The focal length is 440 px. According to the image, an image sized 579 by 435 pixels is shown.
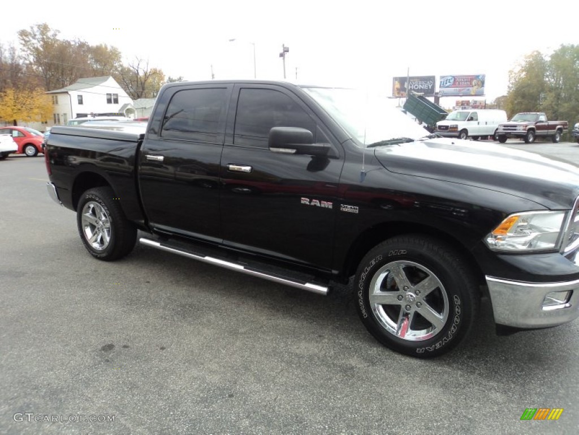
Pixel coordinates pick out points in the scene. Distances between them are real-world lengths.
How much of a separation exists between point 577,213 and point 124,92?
77406mm

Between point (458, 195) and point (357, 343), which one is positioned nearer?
point (458, 195)

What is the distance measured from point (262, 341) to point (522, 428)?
175 cm

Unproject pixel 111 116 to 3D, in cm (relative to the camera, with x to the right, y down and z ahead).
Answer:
(-1077, -611, 2658)

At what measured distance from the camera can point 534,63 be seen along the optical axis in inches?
1766

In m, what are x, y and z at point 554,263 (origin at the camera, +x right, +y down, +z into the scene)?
(1.54, 0.27, 2.56)

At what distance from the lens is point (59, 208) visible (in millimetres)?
8375

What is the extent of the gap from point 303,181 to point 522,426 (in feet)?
6.69

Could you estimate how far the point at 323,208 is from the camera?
3232 mm

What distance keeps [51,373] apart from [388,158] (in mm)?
2679

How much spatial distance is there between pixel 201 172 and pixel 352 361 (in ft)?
6.67

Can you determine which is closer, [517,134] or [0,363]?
[0,363]

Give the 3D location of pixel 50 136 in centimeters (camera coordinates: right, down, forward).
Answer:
(-291, -98, 535)

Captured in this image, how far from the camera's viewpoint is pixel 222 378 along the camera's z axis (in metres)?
2.84

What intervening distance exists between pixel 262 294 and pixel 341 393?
1653mm

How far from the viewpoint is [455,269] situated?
278cm

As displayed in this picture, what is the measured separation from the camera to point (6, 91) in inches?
1826

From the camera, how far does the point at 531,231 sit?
2.56 meters

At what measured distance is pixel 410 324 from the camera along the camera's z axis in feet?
10.1

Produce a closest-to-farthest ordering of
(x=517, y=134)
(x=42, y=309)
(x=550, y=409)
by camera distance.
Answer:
(x=550, y=409), (x=42, y=309), (x=517, y=134)

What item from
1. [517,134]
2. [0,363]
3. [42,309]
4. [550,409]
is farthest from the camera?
[517,134]

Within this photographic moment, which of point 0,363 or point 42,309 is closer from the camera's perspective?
point 0,363

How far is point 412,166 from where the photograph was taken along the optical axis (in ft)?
9.66
